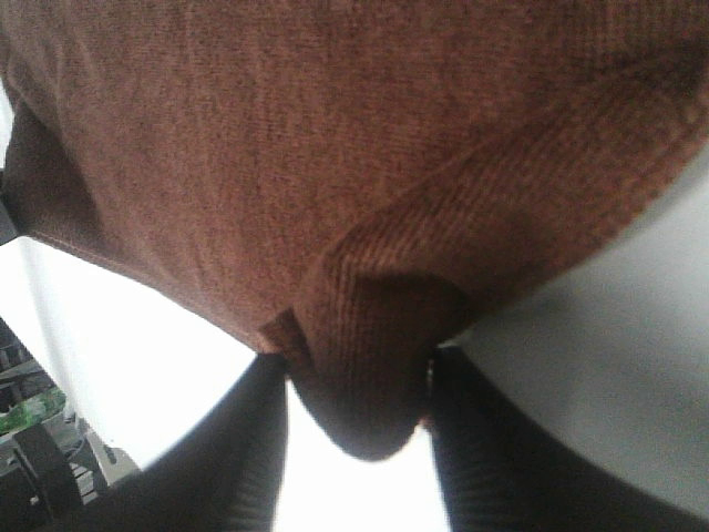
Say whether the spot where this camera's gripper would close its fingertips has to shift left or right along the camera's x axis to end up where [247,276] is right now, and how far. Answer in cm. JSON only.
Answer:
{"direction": "left", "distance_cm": 3.3}

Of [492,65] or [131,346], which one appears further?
[131,346]

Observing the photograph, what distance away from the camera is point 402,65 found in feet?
0.343

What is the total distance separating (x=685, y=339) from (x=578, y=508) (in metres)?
0.040

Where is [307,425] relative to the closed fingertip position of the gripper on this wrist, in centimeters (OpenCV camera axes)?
(-1.6, 2.9, 6.7)

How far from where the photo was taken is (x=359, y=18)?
0.108 m

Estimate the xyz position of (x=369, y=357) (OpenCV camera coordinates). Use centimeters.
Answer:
(0.3, 2.2, 10.8)

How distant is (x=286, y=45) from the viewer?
0.125m

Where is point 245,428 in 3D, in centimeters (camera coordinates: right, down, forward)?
(-1.7, 2.8, 8.6)

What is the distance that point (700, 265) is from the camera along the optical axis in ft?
0.277

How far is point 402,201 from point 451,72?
2.6 centimetres

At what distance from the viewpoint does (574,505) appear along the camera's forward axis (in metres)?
0.064

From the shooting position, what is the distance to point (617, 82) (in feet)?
0.263

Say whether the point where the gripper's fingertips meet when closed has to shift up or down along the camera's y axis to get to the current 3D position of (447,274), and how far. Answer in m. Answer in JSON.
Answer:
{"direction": "up", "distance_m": 0.026}

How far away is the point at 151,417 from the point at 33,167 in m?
0.148

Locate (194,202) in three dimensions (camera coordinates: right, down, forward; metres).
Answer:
(-0.052, -0.014, 0.181)

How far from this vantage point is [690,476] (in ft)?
0.310

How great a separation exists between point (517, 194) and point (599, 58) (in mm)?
23

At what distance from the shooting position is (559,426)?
112 mm

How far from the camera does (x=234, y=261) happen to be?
0.567 ft

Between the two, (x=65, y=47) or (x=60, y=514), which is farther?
(x=60, y=514)

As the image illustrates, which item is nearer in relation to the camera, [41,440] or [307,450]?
[307,450]

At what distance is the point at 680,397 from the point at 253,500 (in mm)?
71

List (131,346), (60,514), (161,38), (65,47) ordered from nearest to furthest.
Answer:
(161,38) < (65,47) < (131,346) < (60,514)

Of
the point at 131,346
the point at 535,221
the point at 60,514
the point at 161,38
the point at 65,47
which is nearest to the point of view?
the point at 535,221

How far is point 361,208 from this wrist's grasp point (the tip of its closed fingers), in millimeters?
40

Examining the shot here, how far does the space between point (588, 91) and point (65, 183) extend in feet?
0.850
